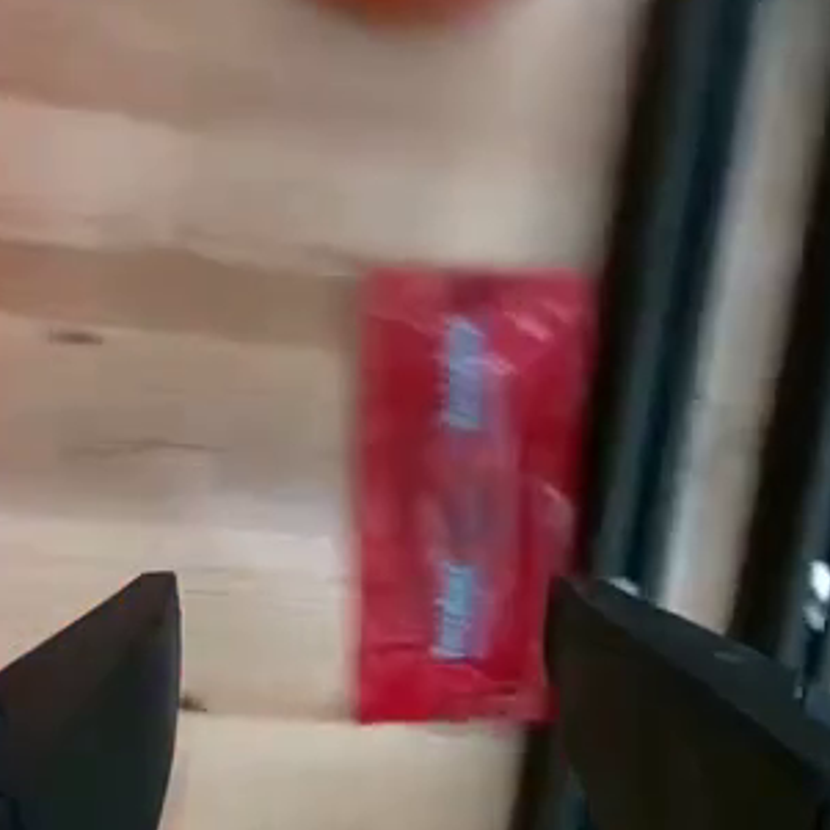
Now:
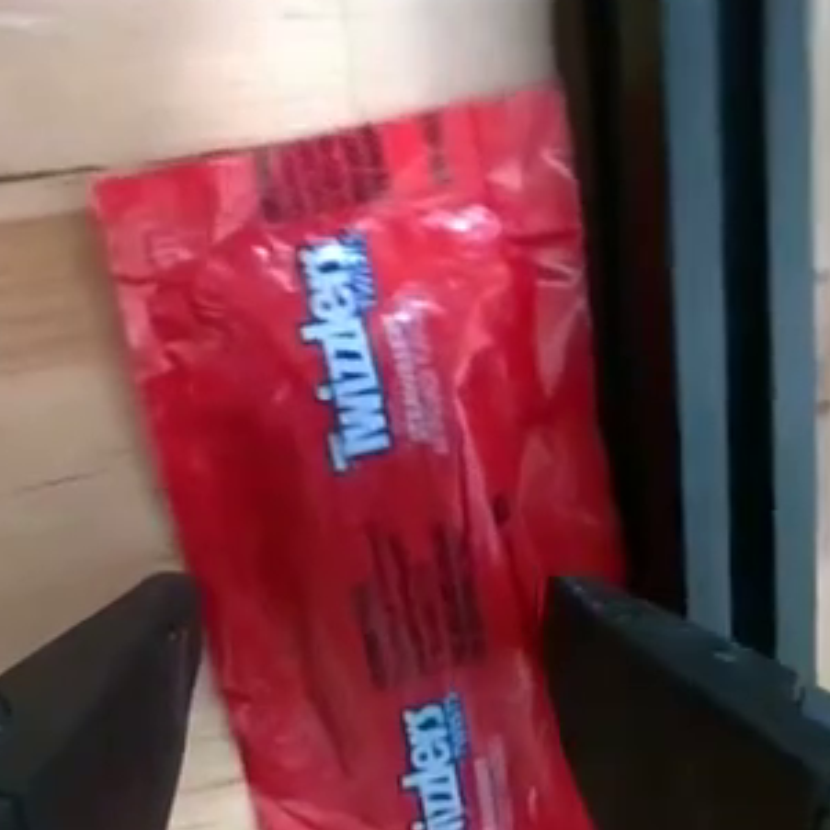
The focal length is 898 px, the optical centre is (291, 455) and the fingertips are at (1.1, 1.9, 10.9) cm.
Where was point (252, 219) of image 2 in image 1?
[434, 303]
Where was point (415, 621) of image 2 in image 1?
[463, 518]
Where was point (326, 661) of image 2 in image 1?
[414, 524]
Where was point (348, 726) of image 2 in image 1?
[416, 562]
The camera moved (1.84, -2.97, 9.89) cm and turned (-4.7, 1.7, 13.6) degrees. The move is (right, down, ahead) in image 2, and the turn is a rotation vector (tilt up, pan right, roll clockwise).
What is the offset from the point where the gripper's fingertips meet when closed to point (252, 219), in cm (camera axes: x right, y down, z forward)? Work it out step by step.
Match in image 1: (434, 303)
Lens distortion: small
Corrected for the turn = (434, 303) rotated by (4.7, -1.7, -13.6) degrees = (360, 200)
Disparity in x = 360 − 252 = 108 px
Pixels from centre = 360 − 291 = 69 px
Depth = (focal length × move right − pixels from centre × move ahead) / disparity = (898 × 1.84 − 69 × 9.89) / 108 = (1652.32 − 682.41) / 108 = 969.91 / 108 = 9.0 cm
Right of the camera = (x − centre x) × depth / focal length = (252 − 291) × 9.0 / 898 = -0.4 cm
Down from the camera = (y − centre y) × depth / focal length = (219 − 455) × 9.0 / 898 = -2.4 cm
From the fingertips = (right, down, depth) − fingertips = (-0.4, -2.4, 9.0) − (1.1, 1.9, 10.9) = (-1.5, -4.3, -1.9) cm
Between the fingers? no
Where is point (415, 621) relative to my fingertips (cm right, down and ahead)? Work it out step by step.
Match in image 1: (463, 518)
Lens distortion: small
Corrected for the turn = (463, 518) rotated by (4.7, -1.7, -13.6) degrees = (437, 406)
Disparity in y = 406 − 621 = -215 px
Pixels from centre = 406 − 455 = -49 px
Depth = (focal length × move down − pixels from centre × move ahead) / disparity = (898 × (-2.97) − (-49) × 9.89) / (-215) = (-2667.06 − (-484.61)) / (-215) = -2182.45 / (-215) = 10.2 cm
Right of the camera = (x − centre x) × depth / focal length = (415 − 291) × 10.2 / 898 = 1.4 cm
Down from the camera = (y − centre y) × depth / focal length = (621 − 455) × 10.2 / 898 = 1.9 cm
From the fingertips = (right, down, depth) − fingertips = (1.4, 1.9, 10.2) − (1.1, 1.9, 10.9) = (0.3, 0.0, -0.7) cm
Between the fingers? yes
